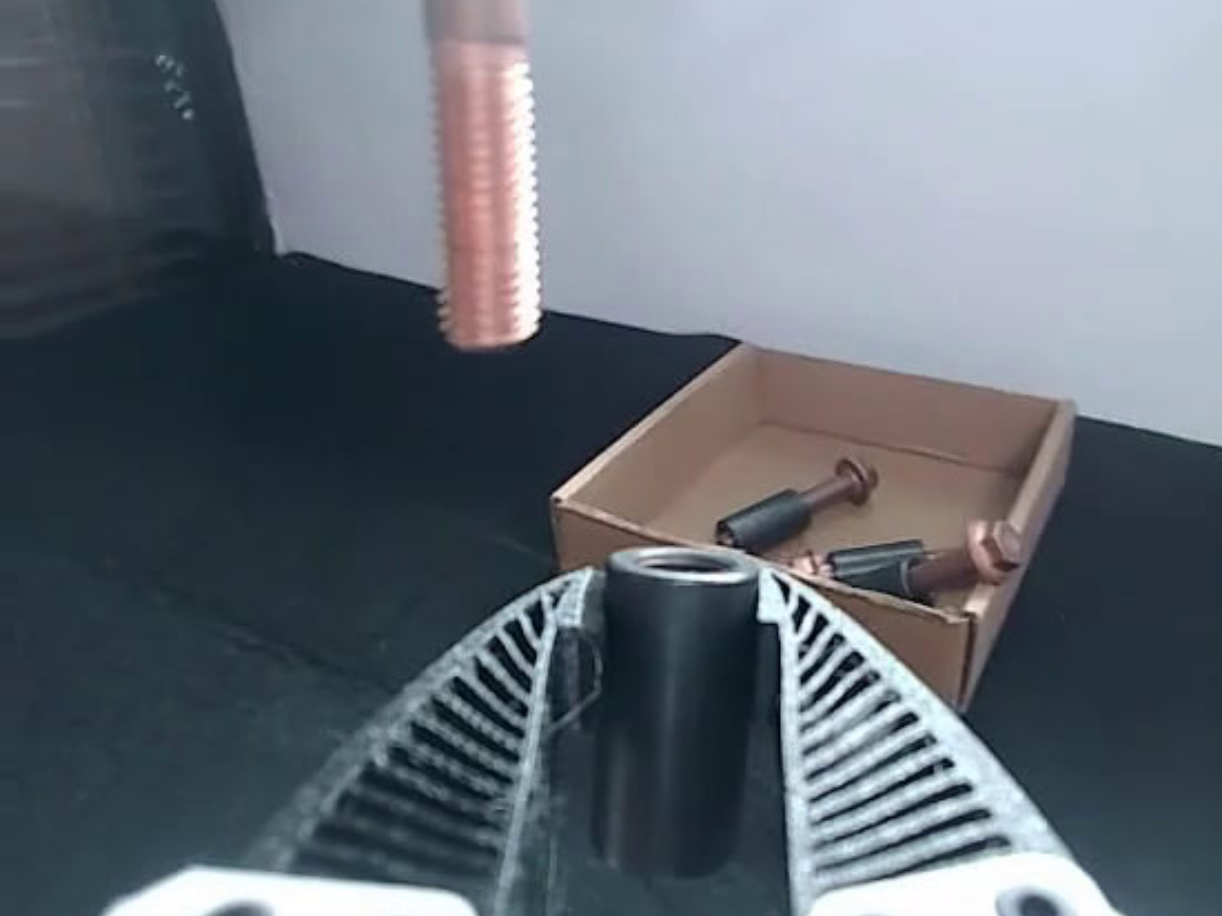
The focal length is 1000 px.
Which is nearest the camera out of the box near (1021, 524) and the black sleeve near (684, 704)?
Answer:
The black sleeve
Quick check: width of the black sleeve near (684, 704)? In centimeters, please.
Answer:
2.0 cm
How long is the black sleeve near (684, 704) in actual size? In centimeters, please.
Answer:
4.0 cm
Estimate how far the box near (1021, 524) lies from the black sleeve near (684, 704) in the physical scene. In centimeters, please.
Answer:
22.9 cm
